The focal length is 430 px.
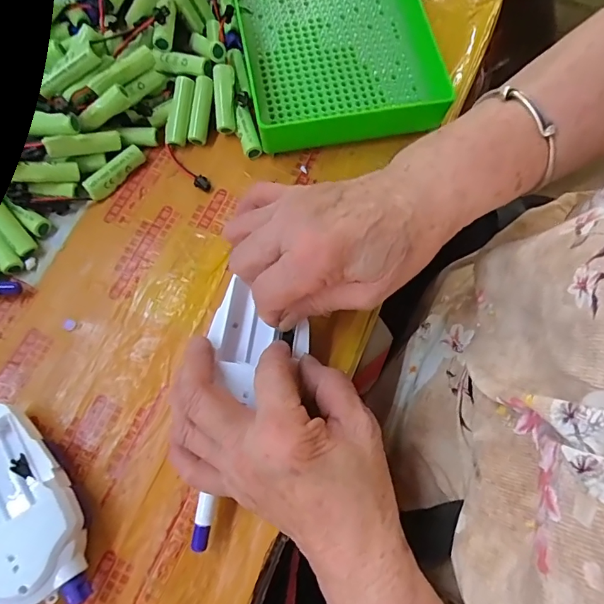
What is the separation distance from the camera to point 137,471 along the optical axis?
27.1cm

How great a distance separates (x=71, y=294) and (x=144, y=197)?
0.090 metres

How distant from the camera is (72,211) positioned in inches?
12.90

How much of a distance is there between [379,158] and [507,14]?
349 millimetres

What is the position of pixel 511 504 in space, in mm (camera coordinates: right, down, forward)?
(104, 101, 216)

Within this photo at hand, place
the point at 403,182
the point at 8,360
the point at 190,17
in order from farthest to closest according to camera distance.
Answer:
the point at 190,17 → the point at 8,360 → the point at 403,182

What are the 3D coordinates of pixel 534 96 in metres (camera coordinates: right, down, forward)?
(0.127, -0.113, 0.237)

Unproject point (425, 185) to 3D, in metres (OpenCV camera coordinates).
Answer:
(0.065, -0.061, 0.227)

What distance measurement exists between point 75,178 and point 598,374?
344mm

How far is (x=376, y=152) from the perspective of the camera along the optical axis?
34.8cm

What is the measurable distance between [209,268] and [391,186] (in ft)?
0.480

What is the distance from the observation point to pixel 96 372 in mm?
291

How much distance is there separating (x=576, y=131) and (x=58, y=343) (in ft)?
1.131

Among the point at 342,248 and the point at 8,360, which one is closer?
the point at 342,248

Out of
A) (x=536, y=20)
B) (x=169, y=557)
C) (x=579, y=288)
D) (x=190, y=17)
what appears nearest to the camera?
(x=579, y=288)

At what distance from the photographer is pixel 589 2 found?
0.498 meters

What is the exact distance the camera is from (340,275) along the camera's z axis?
0.225 m

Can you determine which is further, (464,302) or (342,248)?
(464,302)

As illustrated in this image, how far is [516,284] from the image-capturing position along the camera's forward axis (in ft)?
0.789

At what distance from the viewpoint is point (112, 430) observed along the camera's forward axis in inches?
10.99

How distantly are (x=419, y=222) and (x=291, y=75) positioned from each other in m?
0.205

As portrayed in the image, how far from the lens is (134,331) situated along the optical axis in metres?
0.301
